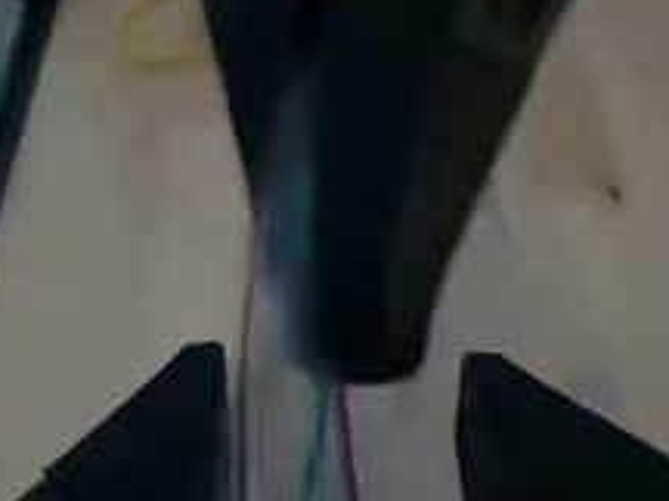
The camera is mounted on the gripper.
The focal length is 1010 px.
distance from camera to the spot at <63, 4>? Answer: Depth: 20in.
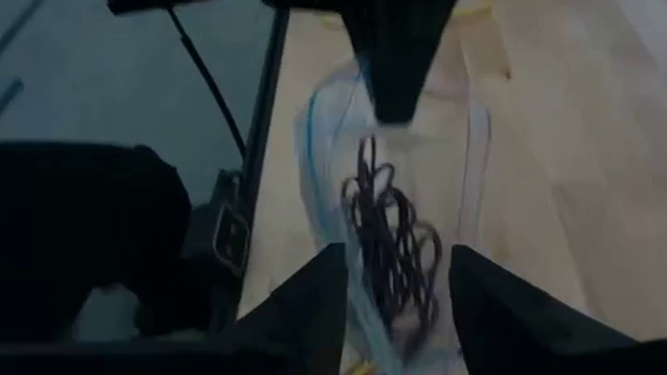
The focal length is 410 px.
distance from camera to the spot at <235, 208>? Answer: Depth: 13in.
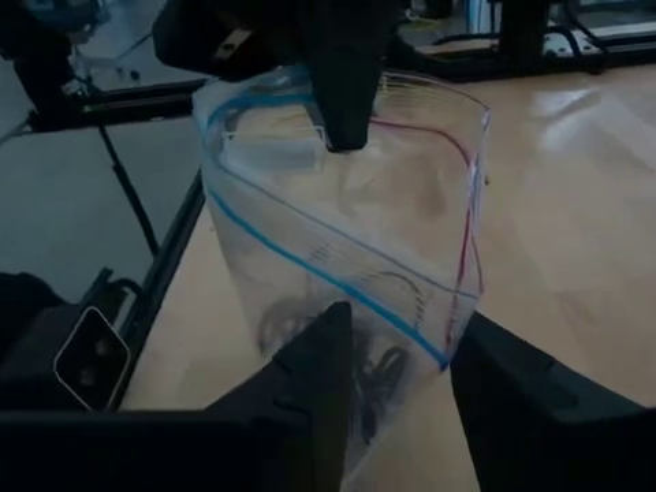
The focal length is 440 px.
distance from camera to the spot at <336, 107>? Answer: Depth: 6in.
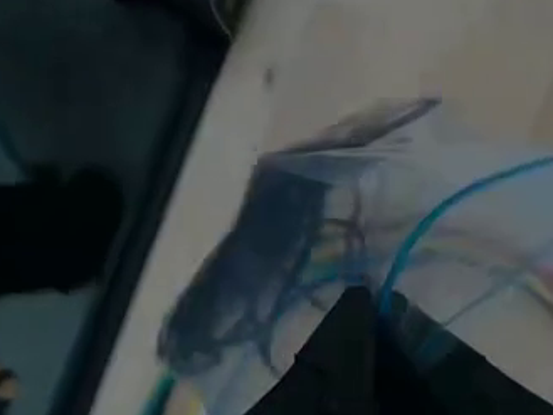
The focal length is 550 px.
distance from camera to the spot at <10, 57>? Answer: Depth: 12in.
